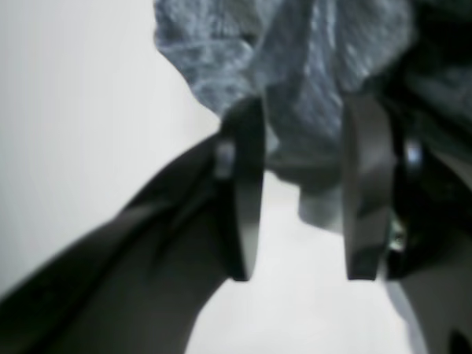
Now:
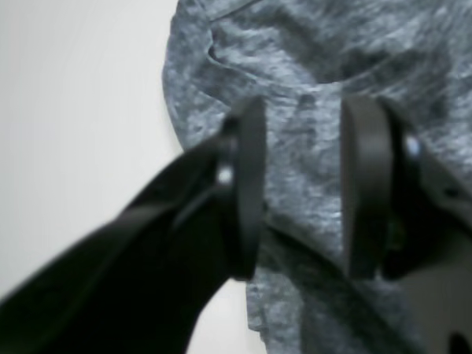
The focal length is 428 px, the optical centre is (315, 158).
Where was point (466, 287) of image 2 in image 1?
on the gripper
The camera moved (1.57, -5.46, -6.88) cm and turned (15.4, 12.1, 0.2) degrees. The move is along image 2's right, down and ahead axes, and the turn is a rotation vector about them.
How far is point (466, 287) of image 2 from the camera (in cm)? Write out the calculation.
Match in image 1: it moves with the camera, so can't triangulate
Depth by eye: about 7.4 cm
